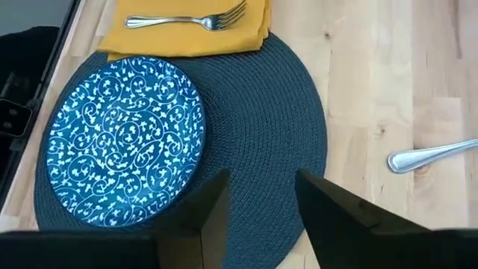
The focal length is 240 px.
[INFO] the blue-white patterned dish at (127, 137) from gripper fingertips: 25.1 centimetres
[INFO] fingertip approach offset of the cutlery handle at (405, 161): 12.0 centimetres
[INFO] the cutlery handle at (405, 161) lateral offset from jaws: right: 15.5 centimetres
